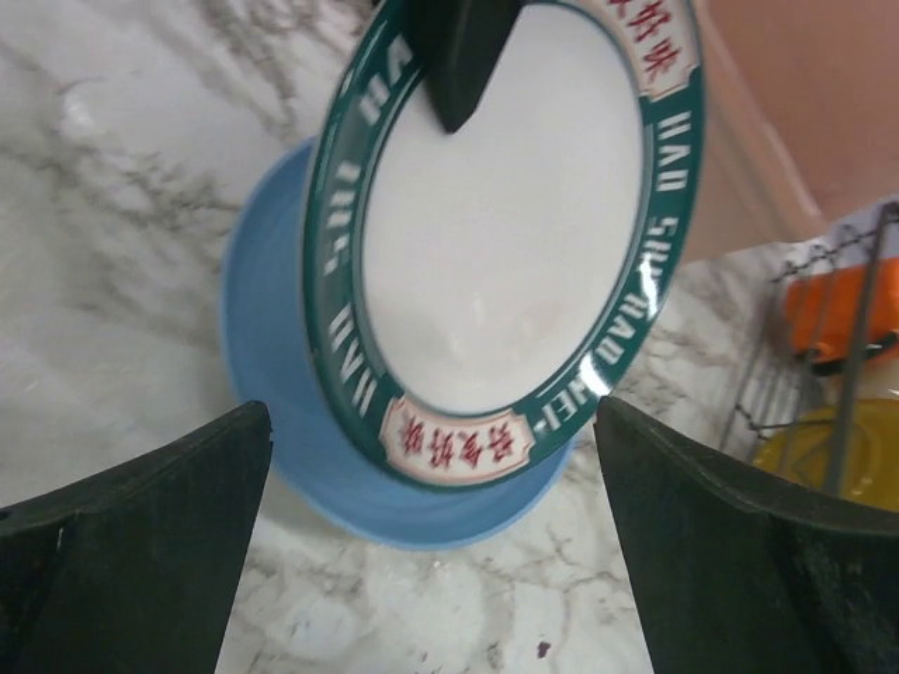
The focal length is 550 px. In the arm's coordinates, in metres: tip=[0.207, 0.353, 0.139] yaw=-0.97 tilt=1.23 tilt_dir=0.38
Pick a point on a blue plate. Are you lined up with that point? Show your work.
Blue plate: pixel (388, 511)
Going straight down, the gripper lands at: (383, 427)
Gap right in the picture ~ 0.031 m
Gap up in the picture ~ -0.025 m
Picture right, in the arm's axes = (cos(yaw), sin(yaw)) = (cos(-0.97), sin(-0.97)) = (0.565, -0.825)
Picture up, in the arm's axes = (-sin(yaw), cos(yaw)) = (0.825, 0.565)
Move = gap right * picture right + gap up * picture up = 0.031 * (0.565, -0.825) + (-0.025) * (0.825, 0.565) = (-0.003, -0.040) m
New position = tip + move = (0.207, 0.353) + (-0.003, -0.040) = (0.204, 0.313) m
Distance to move = sqrt((-0.003)**2 + (-0.040)**2) = 0.040 m
Lined up (within 0.02 m)? 0.040 >= 0.02, so no
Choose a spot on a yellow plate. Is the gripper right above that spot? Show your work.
Yellow plate: pixel (873, 462)
Going straight down, the gripper lands at: (383, 427)
Gap right in the picture ~ 0.311 m
Gap up in the picture ~ -0.003 m
Picture right, in the arm's axes = (cos(yaw), sin(yaw)) = (cos(-0.97), sin(-0.97)) = (0.565, -0.825)
Picture up, in the arm's axes = (-sin(yaw), cos(yaw)) = (0.825, 0.565)
Move = gap right * picture right + gap up * picture up = 0.311 * (0.565, -0.825) + (-0.003) * (0.825, 0.565) = (0.173, -0.258) m
New position = tip + move = (0.207, 0.353) + (0.173, -0.258) = (0.380, 0.095) m
Distance to move = sqrt(0.173**2 + (-0.258)**2) = 0.311 m
Lined up (within 0.02 m)? 0.311 >= 0.02, so no
